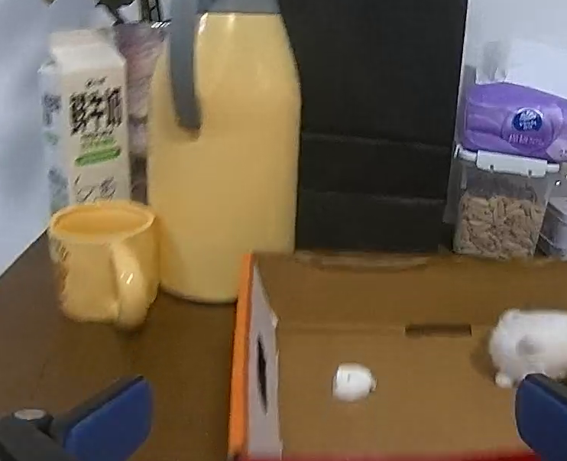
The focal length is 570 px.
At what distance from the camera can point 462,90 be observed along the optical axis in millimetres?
666

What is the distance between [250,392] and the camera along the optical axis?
289 mm

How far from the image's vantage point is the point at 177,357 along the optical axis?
427mm

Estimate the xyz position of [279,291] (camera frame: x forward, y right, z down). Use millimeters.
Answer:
(451, -4, 48)

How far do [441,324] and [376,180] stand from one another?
19.9 centimetres

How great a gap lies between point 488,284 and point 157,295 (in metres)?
0.29

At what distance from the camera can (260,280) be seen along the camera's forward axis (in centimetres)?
44.7

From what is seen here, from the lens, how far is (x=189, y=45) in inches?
15.66

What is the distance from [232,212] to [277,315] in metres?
0.10

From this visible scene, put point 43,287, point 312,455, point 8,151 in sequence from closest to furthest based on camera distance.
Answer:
point 312,455 → point 43,287 → point 8,151

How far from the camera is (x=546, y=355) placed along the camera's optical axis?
0.37 m

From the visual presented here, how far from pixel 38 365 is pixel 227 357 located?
14.8cm

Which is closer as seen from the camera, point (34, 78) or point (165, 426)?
point (165, 426)

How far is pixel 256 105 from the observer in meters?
0.46

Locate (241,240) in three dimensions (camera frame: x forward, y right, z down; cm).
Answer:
(49.2, -3.6, 0.8)

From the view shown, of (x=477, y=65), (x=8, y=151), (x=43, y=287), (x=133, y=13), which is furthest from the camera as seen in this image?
(x=8, y=151)

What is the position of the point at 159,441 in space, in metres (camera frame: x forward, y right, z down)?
(0.337, -0.080, 0.132)

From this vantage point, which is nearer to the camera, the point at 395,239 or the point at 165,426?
the point at 165,426

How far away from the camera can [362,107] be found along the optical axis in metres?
0.59

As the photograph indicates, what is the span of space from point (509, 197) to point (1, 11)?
68.8 cm

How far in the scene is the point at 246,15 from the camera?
0.45 m

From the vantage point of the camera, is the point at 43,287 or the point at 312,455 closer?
the point at 312,455

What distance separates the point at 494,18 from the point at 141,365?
0.57 metres
